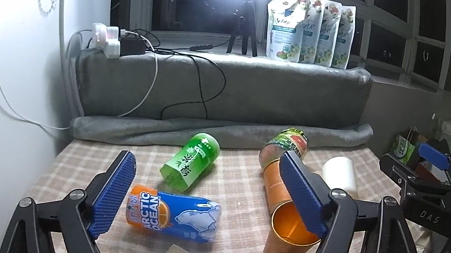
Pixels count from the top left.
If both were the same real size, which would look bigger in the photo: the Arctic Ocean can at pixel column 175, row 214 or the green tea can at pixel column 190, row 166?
the Arctic Ocean can
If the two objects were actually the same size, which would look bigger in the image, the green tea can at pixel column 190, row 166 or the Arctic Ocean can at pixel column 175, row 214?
the Arctic Ocean can
